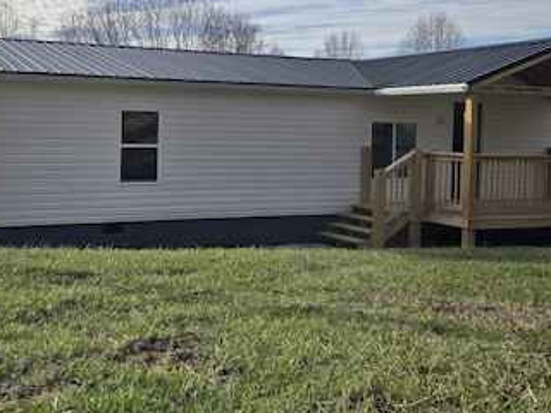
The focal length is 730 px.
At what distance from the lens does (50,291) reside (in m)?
5.56

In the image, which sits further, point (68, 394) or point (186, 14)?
point (186, 14)

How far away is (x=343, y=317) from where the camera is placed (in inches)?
209

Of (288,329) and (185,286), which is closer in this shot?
(288,329)

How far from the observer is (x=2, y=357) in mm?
3885

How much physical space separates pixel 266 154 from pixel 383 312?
323 inches

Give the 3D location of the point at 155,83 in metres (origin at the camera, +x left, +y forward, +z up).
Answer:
(1.97, 11.80, 2.03)

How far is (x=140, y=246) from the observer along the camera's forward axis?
1221 cm

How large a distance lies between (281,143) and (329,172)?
48.2 inches

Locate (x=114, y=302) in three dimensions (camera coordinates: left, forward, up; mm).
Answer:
(1184, 5335, -703)

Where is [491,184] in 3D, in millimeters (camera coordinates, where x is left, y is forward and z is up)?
(-3768, 13609, 416)

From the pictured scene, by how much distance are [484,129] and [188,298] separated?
1163 cm

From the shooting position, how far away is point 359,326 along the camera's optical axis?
505cm

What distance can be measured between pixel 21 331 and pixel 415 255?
6276 mm

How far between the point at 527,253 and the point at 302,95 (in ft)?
16.9

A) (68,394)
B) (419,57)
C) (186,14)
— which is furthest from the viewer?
(186,14)

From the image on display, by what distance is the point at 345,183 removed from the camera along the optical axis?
14500 mm

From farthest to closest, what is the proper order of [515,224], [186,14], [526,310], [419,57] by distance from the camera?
[186,14] > [419,57] > [515,224] > [526,310]

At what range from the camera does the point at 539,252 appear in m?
10.5

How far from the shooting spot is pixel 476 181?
42.6ft

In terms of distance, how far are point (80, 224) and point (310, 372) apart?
27.5ft

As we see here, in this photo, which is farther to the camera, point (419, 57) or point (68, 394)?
point (419, 57)

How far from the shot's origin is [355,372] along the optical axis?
4002mm
